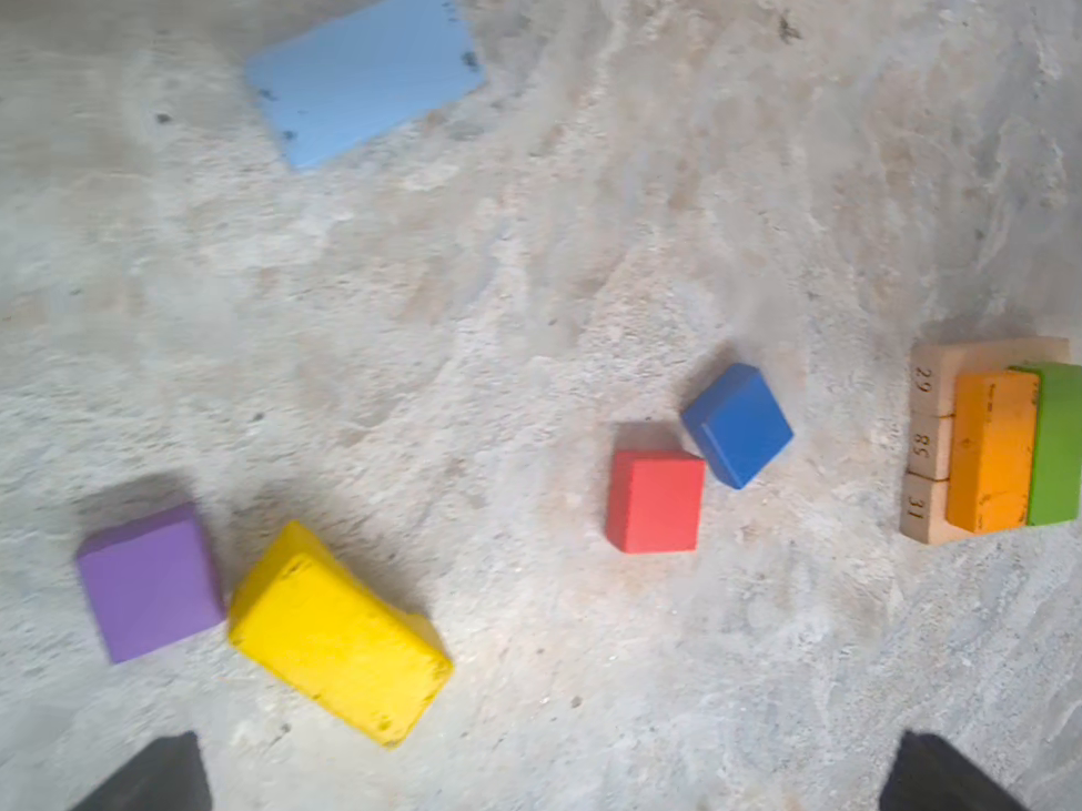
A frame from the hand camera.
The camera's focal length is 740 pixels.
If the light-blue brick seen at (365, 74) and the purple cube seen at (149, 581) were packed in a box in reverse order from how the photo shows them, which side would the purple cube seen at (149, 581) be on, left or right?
Right
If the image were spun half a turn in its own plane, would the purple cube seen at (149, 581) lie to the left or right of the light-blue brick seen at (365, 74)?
Right
